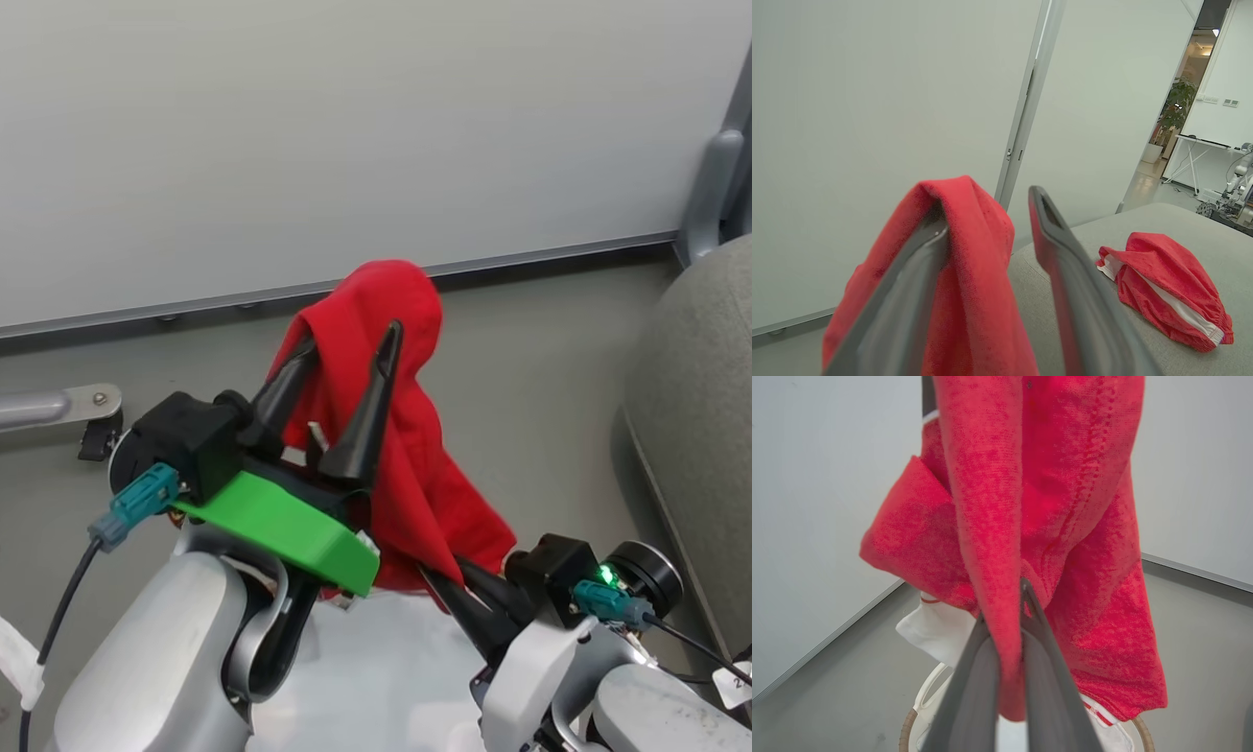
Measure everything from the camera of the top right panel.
(1) Tell me the distance from the viewpoint to pixel column 1211, row 148. Tell me briefly.
Solution: Estimated at 129.8 in.
(2) I'd like the distance from the camera to the seat near column 1251, row 271. Tell me briefly.
Solution: Roughly 27.1 in from the viewpoint.
(3) Does pixel column 1196, row 105 lie farther from the camera than pixel column 965, row 90? Answer yes or no.
Solution: yes
(4) Find out if pixel column 1002, row 135 is farther than 50 in from the camera
Answer yes or no.
Solution: no
